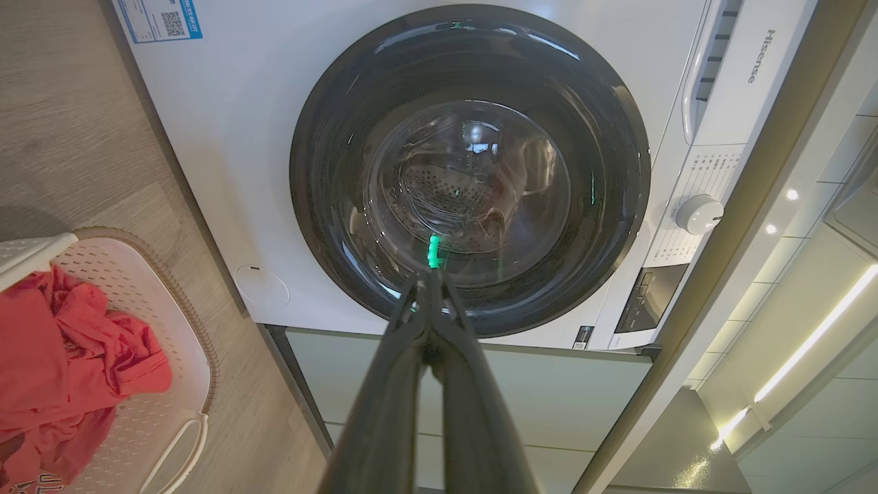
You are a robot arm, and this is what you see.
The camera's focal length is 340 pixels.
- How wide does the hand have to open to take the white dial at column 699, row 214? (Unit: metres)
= 0.051
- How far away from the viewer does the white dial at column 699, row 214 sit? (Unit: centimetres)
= 42.9
